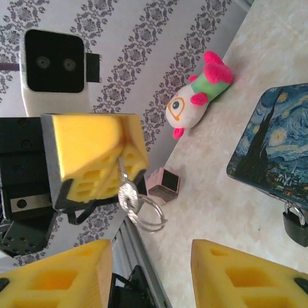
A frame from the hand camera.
Is the padlock at [298, 226] less than 4 inches from where the fingers end? Return a boolean.
false

